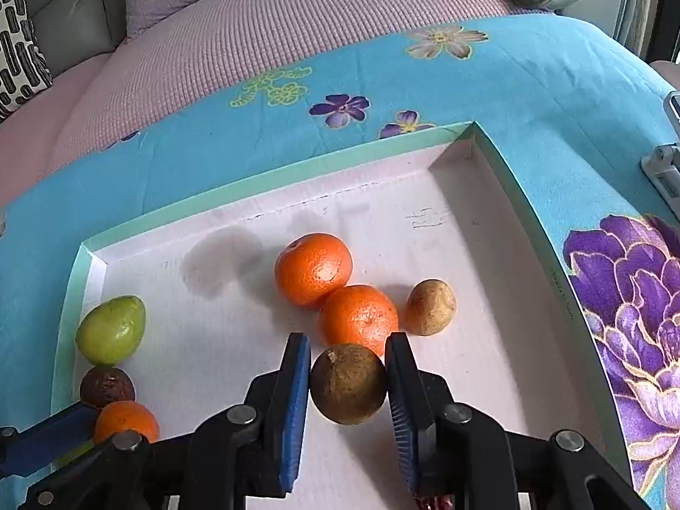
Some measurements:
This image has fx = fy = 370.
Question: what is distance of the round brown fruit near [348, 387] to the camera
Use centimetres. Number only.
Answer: 10.3

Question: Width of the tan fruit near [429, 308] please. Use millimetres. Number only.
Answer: 23

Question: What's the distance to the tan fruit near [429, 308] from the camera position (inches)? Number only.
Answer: 6.4

